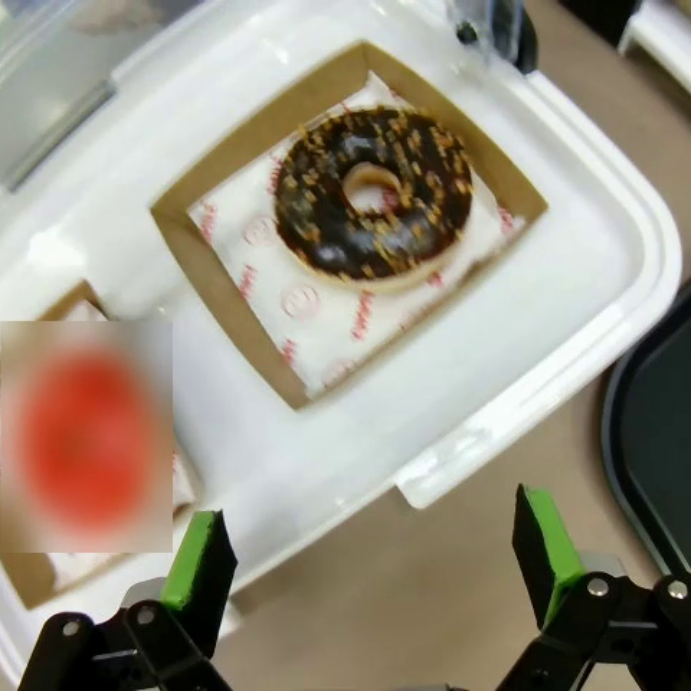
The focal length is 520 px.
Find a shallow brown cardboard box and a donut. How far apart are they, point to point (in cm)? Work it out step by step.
Shallow brown cardboard box: pixel (341, 75), depth ≈ 24.2 cm
Donut: pixel (392, 147), depth ≈ 22.2 cm
Gap in the image plane ≈ 5.4 cm
Depth gap = 24.2 − 22.2 = 2.0 cm
Straight-line distance = √(gap in the image plane² + depth gap²) = √(5.4² + 2.0²) = 5.8 cm
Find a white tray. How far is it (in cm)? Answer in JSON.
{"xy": [590, 277], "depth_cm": 22.5}
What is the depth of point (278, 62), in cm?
28.1
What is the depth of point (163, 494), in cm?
23.5
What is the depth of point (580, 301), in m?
0.23
